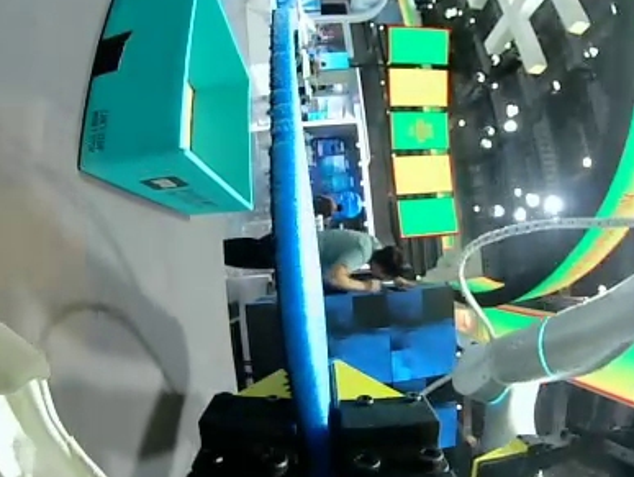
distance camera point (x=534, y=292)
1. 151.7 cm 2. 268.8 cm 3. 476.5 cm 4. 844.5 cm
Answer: 3
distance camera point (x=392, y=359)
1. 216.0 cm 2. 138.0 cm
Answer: 1
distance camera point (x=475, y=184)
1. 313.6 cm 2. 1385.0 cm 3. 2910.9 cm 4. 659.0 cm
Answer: 4
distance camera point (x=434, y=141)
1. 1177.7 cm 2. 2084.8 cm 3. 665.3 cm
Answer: 3
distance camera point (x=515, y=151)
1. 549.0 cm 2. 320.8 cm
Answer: 1
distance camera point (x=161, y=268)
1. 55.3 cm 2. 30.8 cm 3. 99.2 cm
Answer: 1
